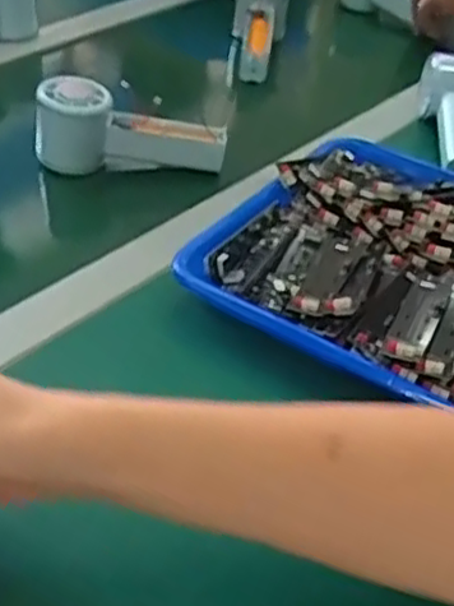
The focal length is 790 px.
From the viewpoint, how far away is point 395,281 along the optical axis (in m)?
0.520

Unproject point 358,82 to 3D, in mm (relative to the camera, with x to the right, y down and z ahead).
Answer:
(157, -263, 986)

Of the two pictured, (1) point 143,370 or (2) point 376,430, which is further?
(1) point 143,370

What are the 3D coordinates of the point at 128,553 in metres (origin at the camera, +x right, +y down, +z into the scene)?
(-0.047, 0.119, 0.363)

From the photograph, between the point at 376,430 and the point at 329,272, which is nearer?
the point at 376,430

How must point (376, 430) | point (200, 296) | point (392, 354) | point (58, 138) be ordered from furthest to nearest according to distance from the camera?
point (58, 138) → point (200, 296) → point (392, 354) → point (376, 430)

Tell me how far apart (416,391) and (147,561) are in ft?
0.588

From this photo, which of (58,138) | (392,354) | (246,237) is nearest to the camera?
(392,354)

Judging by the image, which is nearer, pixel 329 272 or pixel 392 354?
pixel 392 354

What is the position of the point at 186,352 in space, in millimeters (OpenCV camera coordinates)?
(-26, 33, 505)

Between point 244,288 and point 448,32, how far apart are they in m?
0.507

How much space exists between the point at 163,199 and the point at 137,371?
0.203 metres

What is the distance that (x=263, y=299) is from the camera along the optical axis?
513 millimetres

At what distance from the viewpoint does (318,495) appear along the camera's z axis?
32.7 cm

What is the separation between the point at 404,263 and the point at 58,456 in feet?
0.963

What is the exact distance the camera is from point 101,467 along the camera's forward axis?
31.6cm

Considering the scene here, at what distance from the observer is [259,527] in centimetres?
33.2

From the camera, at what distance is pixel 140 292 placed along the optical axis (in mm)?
502

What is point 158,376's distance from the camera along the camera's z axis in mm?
508

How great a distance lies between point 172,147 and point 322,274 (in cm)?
19.4

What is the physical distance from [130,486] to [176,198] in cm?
38.1

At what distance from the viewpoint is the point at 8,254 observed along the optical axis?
1.232 meters

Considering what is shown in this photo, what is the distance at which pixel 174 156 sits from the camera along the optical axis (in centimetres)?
64.6
